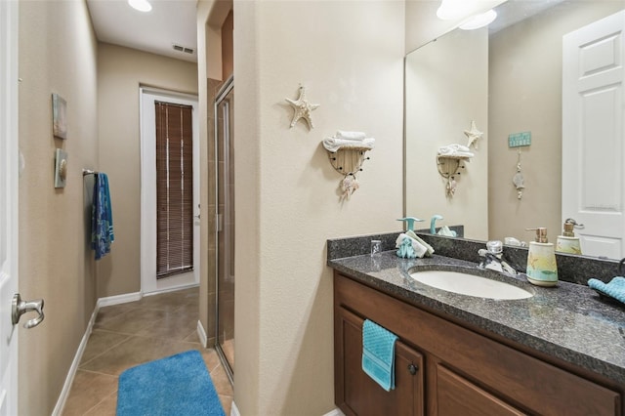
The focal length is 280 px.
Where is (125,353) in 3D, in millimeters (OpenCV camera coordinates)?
(-1520, 1179, 2305)

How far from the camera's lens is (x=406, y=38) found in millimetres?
1766

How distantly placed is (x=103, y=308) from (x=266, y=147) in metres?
3.23

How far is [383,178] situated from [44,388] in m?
2.08

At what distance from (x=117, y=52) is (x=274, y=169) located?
10.7 feet

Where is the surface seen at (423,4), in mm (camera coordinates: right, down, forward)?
(657, -1207, 1680)

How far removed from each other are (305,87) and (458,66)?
2.97ft

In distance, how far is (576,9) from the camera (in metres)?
1.12

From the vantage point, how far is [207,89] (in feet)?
7.74

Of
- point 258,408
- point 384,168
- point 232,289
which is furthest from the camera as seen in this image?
point 232,289

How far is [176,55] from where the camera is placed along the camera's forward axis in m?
3.49

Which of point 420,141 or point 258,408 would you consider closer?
point 258,408

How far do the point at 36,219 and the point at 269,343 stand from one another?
4.07 feet

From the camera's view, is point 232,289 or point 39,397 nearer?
point 39,397

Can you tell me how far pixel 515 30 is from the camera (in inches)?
52.2

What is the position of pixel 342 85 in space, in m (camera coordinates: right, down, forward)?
(0.16, -0.65, 1.50)

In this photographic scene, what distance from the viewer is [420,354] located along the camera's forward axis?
1.03 metres

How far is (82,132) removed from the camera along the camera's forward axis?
2344mm

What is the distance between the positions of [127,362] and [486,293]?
2.50 metres

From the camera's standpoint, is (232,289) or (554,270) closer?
(554,270)

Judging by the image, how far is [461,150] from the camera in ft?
5.20

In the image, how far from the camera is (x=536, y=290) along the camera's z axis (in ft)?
3.43

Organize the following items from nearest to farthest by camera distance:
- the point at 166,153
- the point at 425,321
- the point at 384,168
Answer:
1. the point at 425,321
2. the point at 384,168
3. the point at 166,153
